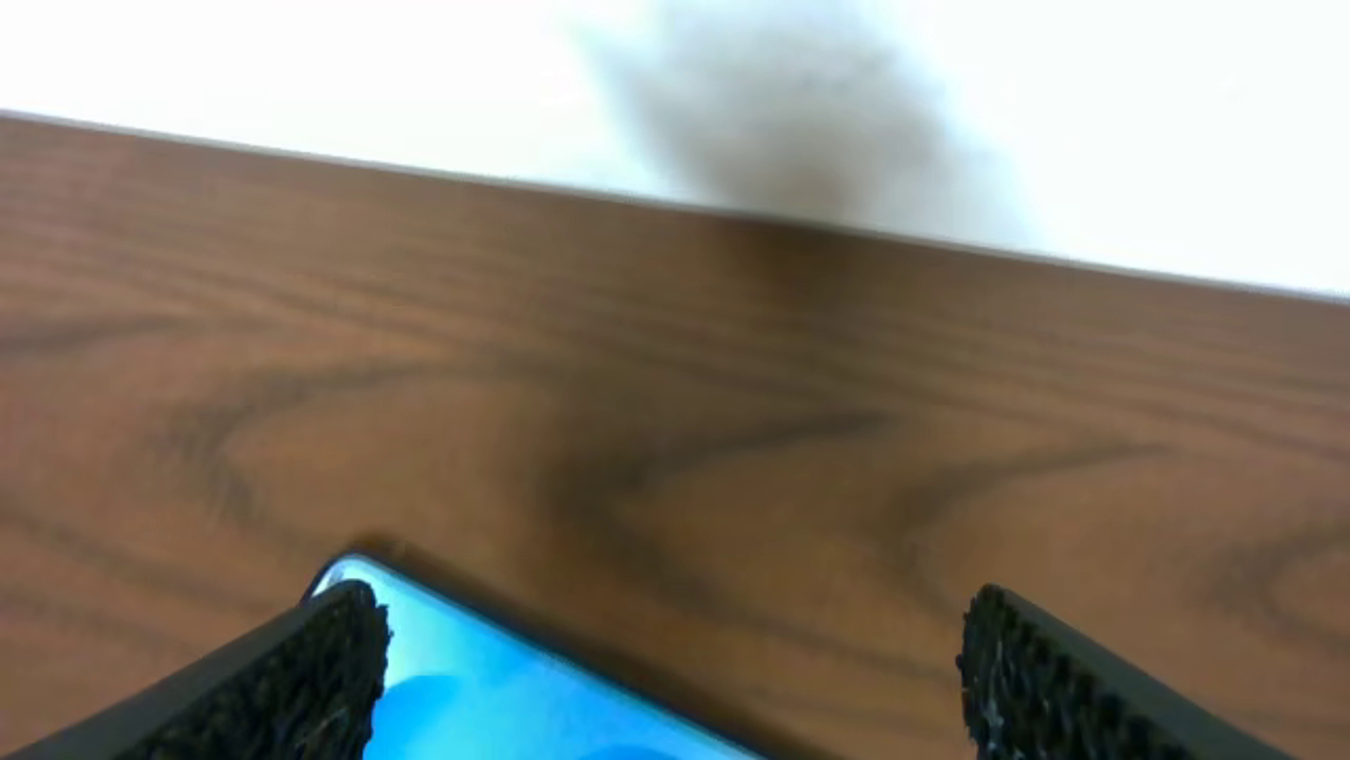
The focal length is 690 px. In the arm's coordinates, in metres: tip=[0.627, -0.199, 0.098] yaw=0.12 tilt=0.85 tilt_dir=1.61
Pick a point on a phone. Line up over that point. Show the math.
Phone: pixel (509, 693)
Where the gripper would land: (640, 641)
Offset right in the picture ≈ -0.032 m
Offset up in the picture ≈ -0.013 m
Picture right, in the arm's axes = (cos(yaw), sin(yaw)) = (cos(0.12), sin(0.12)) = (0.993, 0.120)
Picture up, in the arm's axes = (-sin(yaw), cos(yaw)) = (-0.120, 0.993)
Move = offset right × picture right + offset up × picture up = -0.032 × (0.993, 0.120) + (-0.013) × (-0.120, 0.993) = (-0.030, -0.017) m
Target = tip + move = (0.627, -0.199) + (-0.030, -0.017) = (0.597, -0.216) m
Distance to move = √((-0.030)² + (-0.017)²) = 0.034 m
Lined up before moving (within 0.02 m)? 0.034 ≥ 0.02, so no
